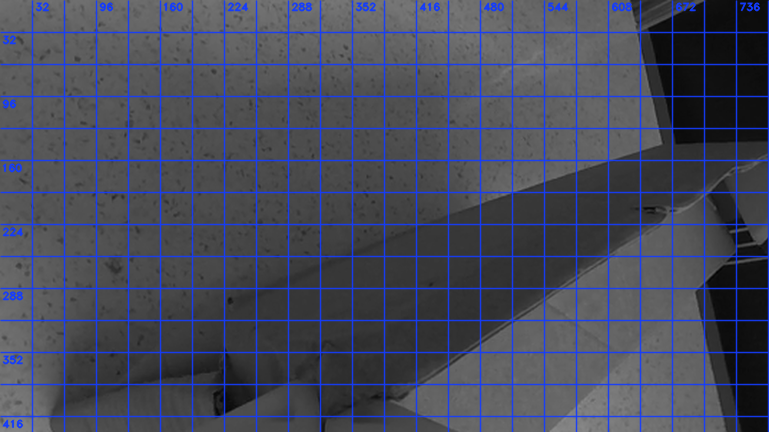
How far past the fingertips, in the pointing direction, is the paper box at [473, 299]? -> 3.5 cm.
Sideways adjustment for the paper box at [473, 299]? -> Right: 3.3 cm.
